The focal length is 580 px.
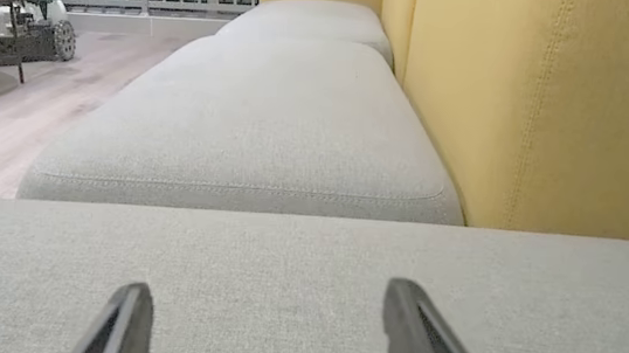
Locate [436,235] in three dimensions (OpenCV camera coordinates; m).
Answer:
(0.101, 0.050, 0.490)

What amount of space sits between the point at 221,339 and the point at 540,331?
7.60 inches

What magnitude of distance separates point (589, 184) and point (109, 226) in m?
0.49

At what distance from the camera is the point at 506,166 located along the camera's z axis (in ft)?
2.18

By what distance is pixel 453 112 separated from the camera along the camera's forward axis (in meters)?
0.87

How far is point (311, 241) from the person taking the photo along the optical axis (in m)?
0.45

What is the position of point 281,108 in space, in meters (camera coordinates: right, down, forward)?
(-0.051, -0.100, 0.875)

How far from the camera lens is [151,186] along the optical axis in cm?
67.4

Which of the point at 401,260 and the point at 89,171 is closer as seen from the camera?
the point at 401,260

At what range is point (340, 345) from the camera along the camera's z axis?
32.0 cm

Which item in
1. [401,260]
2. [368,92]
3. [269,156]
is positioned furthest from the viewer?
[368,92]

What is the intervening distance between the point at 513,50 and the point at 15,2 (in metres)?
2.79

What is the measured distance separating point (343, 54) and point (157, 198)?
81.1 cm

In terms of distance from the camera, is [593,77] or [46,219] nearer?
[46,219]

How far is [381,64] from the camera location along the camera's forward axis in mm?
1398

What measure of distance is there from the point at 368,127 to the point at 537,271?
0.44 metres

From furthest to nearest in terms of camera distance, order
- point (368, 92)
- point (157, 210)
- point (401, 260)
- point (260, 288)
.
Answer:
point (368, 92)
point (157, 210)
point (401, 260)
point (260, 288)

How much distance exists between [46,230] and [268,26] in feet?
5.05

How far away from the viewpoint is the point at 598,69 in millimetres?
597

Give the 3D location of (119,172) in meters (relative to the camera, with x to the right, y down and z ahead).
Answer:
(-0.234, -0.005, 0.682)

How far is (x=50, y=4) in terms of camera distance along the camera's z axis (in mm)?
3033

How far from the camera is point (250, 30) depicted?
1770mm

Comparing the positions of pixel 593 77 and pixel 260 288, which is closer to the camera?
pixel 260 288
